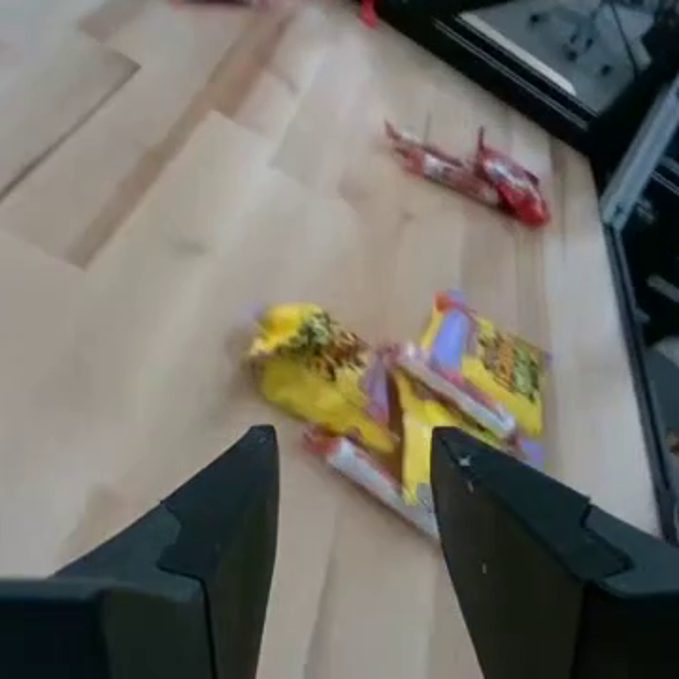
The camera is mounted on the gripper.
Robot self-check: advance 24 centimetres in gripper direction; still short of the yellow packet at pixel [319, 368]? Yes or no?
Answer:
No
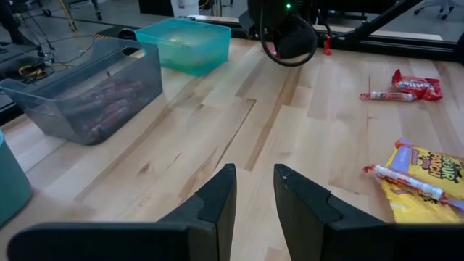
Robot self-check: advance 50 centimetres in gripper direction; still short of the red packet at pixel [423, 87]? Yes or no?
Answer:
No
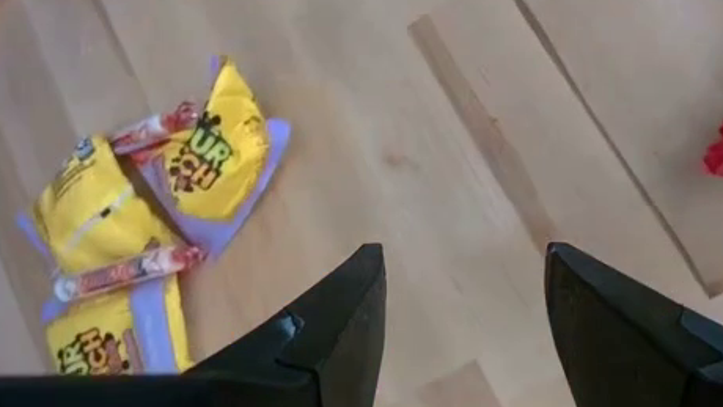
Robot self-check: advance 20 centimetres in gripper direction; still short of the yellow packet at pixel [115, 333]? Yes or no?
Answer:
No
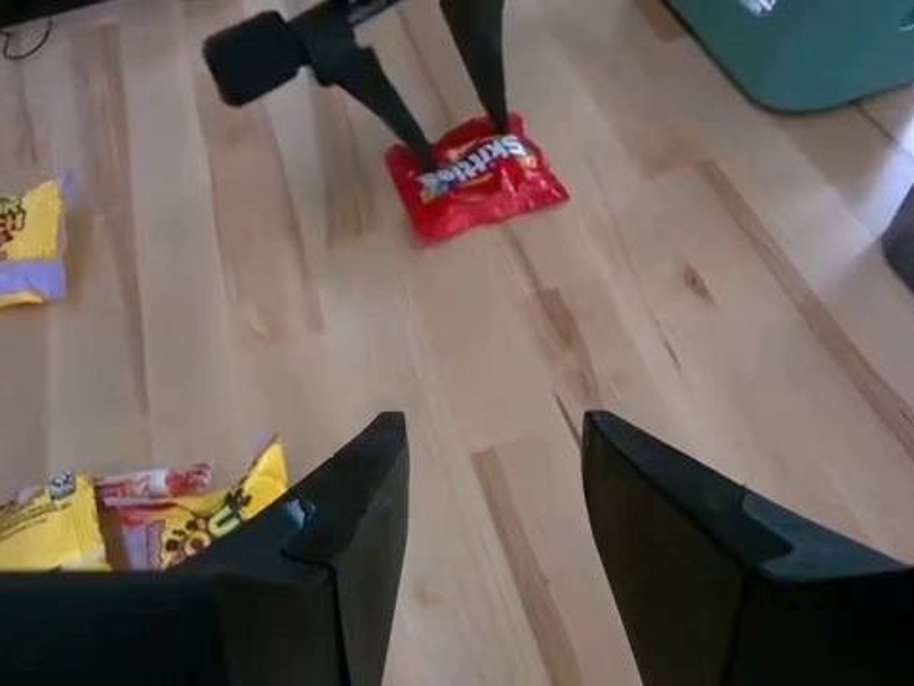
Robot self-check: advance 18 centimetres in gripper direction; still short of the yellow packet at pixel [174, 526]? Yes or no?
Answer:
No
